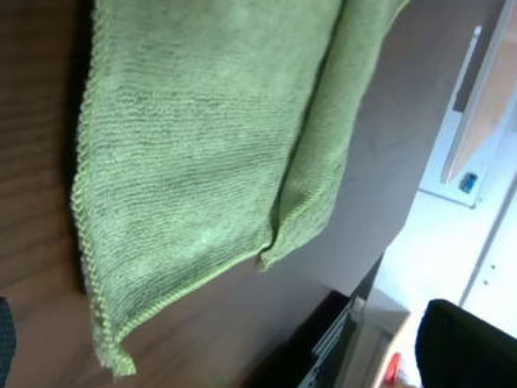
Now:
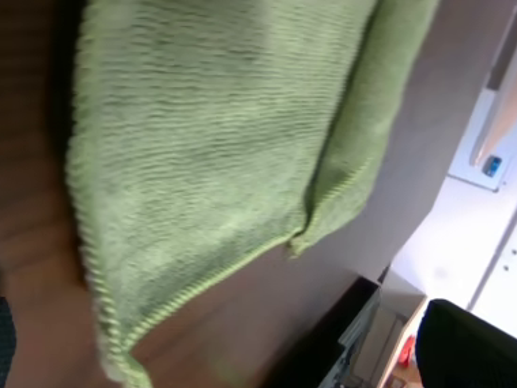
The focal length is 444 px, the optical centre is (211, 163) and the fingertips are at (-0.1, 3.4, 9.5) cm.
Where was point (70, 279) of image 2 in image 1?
[68, 286]
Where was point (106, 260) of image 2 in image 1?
[99, 270]
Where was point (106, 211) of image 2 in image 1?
[99, 230]
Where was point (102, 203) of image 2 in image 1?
[96, 224]
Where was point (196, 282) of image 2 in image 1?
[174, 290]
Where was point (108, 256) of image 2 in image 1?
[100, 266]
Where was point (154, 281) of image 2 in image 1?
[137, 288]
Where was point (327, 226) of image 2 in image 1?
[292, 242]
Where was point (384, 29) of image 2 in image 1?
[333, 71]
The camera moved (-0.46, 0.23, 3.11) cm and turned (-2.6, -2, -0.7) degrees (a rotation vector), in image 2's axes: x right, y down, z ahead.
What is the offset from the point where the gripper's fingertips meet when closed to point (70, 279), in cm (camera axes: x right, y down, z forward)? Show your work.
Match in image 1: (68, 286)
Lens distortion: small
Corrected for the turn = (68, 286) rotated by (2.6, 2, 0.7) degrees = (85, 262)
Disparity in y = 262 - 279 = -17 px
Pixels from centre = 262 - 163 = 99 px
Depth = (focal length · move down - pixels from centre · move ahead) / disparity = (444 · 0.23 - 99 · 3.11) / (-17) = (102.12 - 307.89) / (-17) = -205.77 / (-17) = 12.1 cm
Right of the camera = (x - centre x) · depth / focal length = (70 - 211) · 12.1 / 444 = -3.8 cm
Down from the camera = (y - centre y) · depth / focal length = (279 - 163) · 12.1 / 444 = 3.2 cm
From the fingertips = (right, down, depth) - fingertips = (-3.8, 3.2, 12.1) - (-0.1, 3.4, 9.5) = (-3.7, -0.2, 2.6) cm
Between the fingers? no
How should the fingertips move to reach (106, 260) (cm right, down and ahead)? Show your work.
Match in image 1: (99, 270)
Lens distortion: small
Corrected for the turn = (99, 270) rotated by (2.6, 2, 0.7) degrees = (115, 247)
Disparity in y = 247 - 260 = -13 px
Pixels from centre = 247 - 163 = 84 px
Depth = (focal length · move down - pixels from centre · move ahead) / disparity = (444 · 0.23 - 84 · 3.11) / (-13) = (102.12 - 261.24) / (-13) = -159.12 / (-13) = 12.2 cm
Right of the camera = (x - centre x) · depth / focal length = (106 - 211) · 12.2 / 444 = -2.9 cm
Down from the camera = (y - centre y) · depth / focal length = (260 - 163) · 12.2 / 444 = 2.7 cm
From the fingertips = (right, down, depth) - fingertips = (-2.9, 2.7, 12.2) - (-0.1, 3.4, 9.5) = (-2.8, -0.7, 2.7) cm
Between the fingers? no
